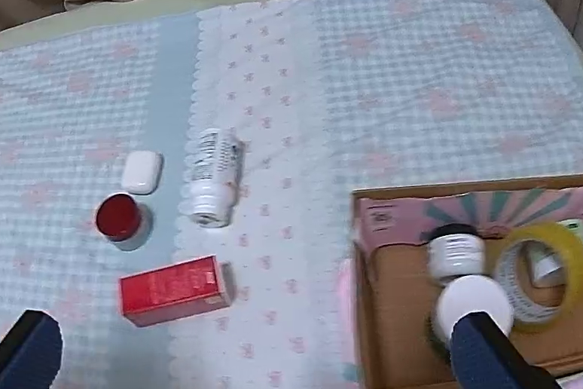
Operator: Is the red box near column 175, row 290 less than 4 in wide from edge to edge?
Options: No | Yes
Robot: Yes
Operator: Does the red box near column 175, row 290 have to shift right or left so it's in the horizontal middle of the photo?
Options: right | left
Robot: right
